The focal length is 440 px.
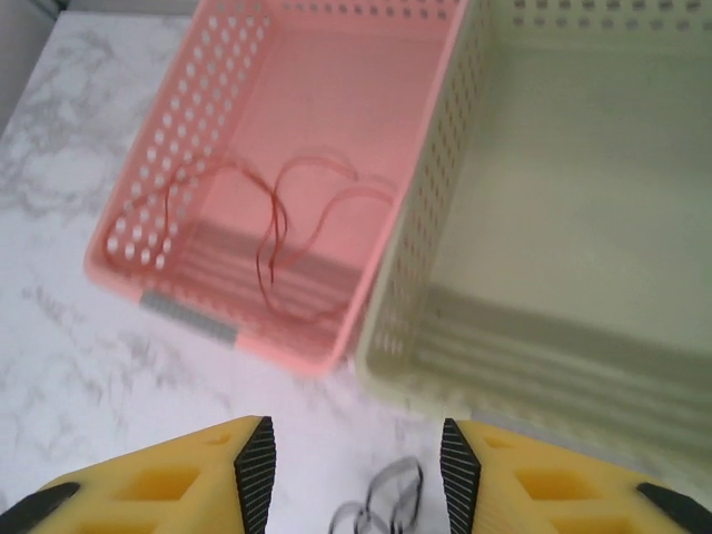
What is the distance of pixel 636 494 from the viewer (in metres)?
0.061

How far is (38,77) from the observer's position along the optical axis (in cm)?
52.2

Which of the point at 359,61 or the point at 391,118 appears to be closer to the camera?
the point at 391,118

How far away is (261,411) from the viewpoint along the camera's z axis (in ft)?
1.084

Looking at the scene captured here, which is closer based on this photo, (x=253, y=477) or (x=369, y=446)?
(x=253, y=477)

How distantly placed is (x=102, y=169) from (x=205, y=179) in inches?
5.75

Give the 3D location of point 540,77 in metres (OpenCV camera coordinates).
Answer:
(0.136, -0.143, 0.323)

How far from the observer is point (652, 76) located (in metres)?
0.299

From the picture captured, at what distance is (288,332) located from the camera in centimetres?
33.5

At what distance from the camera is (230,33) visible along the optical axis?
0.367 meters

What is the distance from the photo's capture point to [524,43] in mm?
329

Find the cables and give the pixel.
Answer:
(384, 506)

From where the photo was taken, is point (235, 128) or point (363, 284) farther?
point (235, 128)

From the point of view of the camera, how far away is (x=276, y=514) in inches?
12.12

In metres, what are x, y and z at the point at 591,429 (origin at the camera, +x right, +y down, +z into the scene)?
(0.141, 0.096, 0.262)

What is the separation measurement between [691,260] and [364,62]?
283 mm

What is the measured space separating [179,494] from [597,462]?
68mm

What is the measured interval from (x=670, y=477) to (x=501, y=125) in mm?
242
